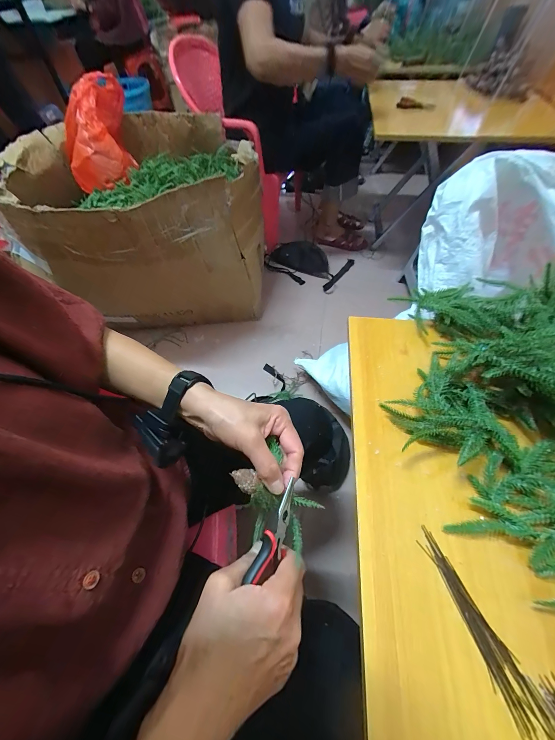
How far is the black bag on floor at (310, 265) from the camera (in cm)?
130.9
